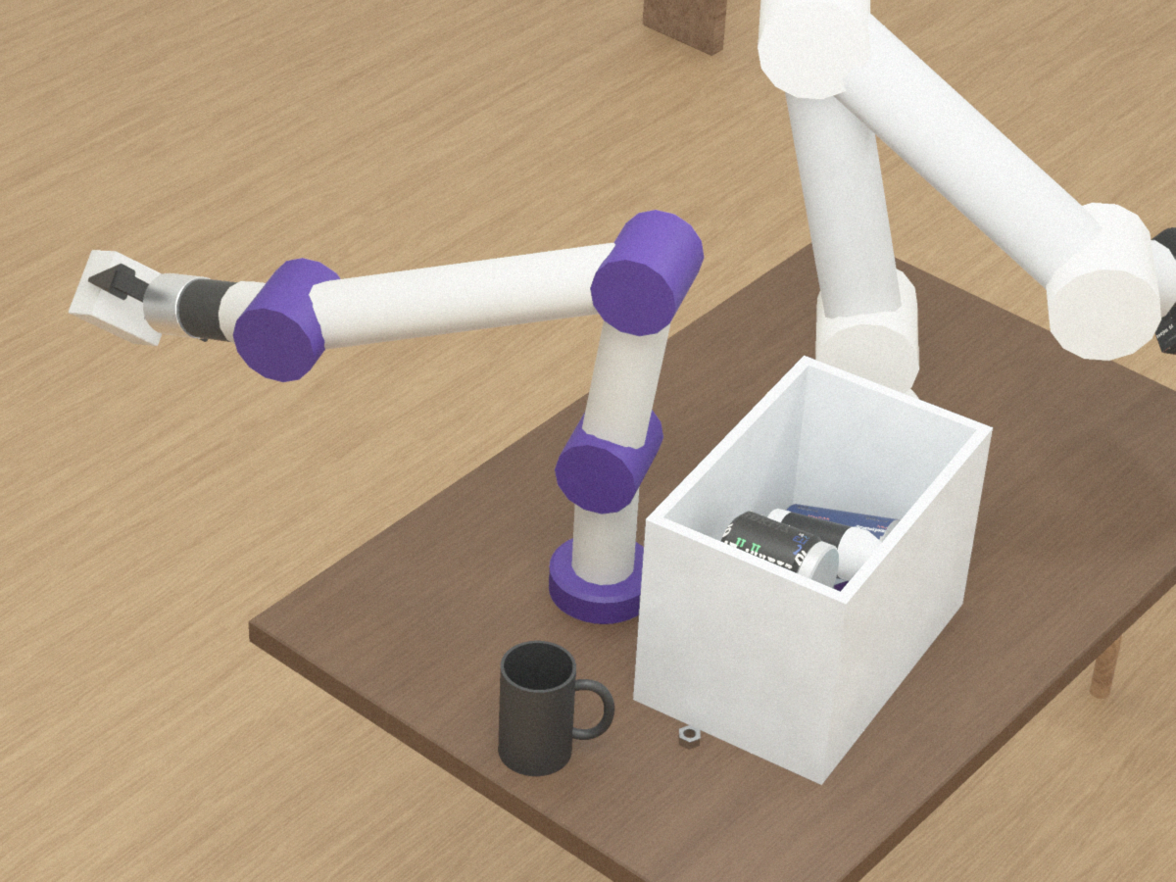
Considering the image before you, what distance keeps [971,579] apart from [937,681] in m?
0.159

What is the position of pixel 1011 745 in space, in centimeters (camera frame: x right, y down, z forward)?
(56.1, 40.3, 353.1)

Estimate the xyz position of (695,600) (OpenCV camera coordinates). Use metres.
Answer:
(0.096, 0.143, 2.392)

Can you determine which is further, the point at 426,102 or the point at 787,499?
the point at 426,102

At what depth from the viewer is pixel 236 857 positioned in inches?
130.59

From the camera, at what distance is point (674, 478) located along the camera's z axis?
109.10 inches

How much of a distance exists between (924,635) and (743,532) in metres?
0.244

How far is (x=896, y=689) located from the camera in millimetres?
2533

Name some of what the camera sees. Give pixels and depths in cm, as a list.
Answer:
- nut (689, 733): 246.8 cm

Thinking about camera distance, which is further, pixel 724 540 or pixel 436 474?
pixel 436 474

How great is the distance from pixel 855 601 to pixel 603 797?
11.74 inches

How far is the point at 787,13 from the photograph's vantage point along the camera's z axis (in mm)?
2488

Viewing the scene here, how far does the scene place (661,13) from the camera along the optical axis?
4.968m

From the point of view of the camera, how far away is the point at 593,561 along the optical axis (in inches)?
101.00

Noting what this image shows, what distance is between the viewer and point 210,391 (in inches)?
160.12

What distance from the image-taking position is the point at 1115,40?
5.047 m

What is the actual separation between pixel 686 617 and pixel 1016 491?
1.721 ft

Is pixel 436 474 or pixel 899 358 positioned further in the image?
pixel 436 474
